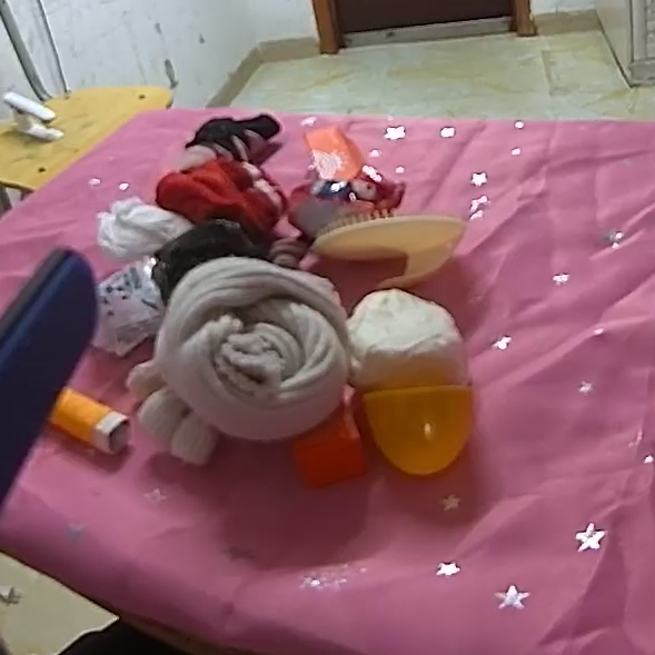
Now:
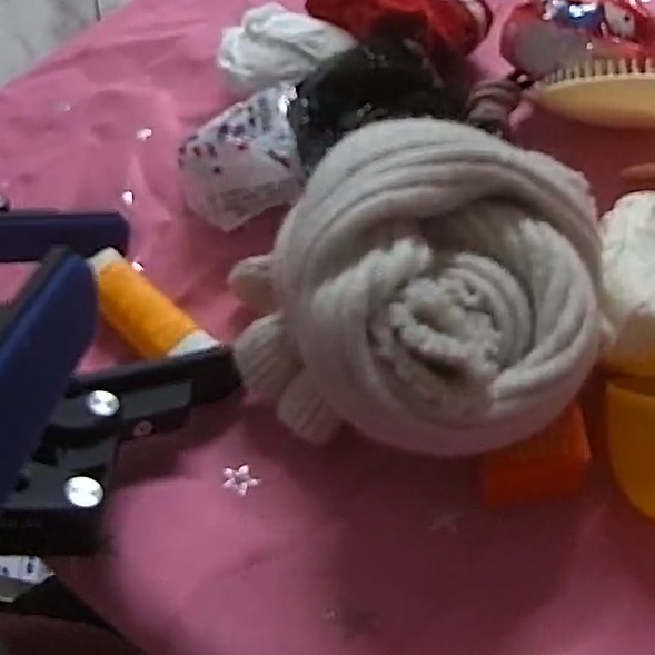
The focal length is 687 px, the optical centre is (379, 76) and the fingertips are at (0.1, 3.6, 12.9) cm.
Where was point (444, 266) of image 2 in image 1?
[249, 329]
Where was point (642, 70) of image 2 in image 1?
[374, 219]
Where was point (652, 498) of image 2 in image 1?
[407, 460]
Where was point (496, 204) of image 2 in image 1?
[276, 298]
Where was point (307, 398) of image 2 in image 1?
[188, 434]
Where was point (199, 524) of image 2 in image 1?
[134, 518]
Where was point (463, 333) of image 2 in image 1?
[261, 356]
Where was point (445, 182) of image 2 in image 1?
[243, 287]
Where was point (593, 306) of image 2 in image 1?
[338, 345]
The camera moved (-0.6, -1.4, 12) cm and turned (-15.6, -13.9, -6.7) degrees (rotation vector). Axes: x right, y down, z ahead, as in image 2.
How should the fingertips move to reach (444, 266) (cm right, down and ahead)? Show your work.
Match in image 1: (249, 329)
Lens distortion: too large to triangulate
Depth by eye ~ 12.3 cm
Right of the camera = (x - centre x) * depth / focal length = (444 - 379) * 12.3 / 687 = 1.2 cm
Down from the camera = (y - centre y) * depth / focal length = (266 - 76) * 12.3 / 687 = 3.4 cm
Offset = (right, down, depth) - fingertips = (1.2, 3.4, 12.3) - (0.1, 3.6, 12.9) = (1.1, -0.2, -0.6) cm
If I closed now, would that point be between the fingertips? yes
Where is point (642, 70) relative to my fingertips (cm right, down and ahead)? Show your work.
Match in image 1: (374, 219)
Lens distortion: too large to triangulate
Depth by eye ~ 20.3 cm
Right of the camera ~ 8.2 cm
Down from the camera ~ -0.2 cm
Offset = (right, down, depth) - fingertips = (8.2, -0.2, 20.3) - (0.1, 3.6, 12.9) = (8.1, -3.8, 7.4) cm
If I closed now, would that point be between the fingertips? no
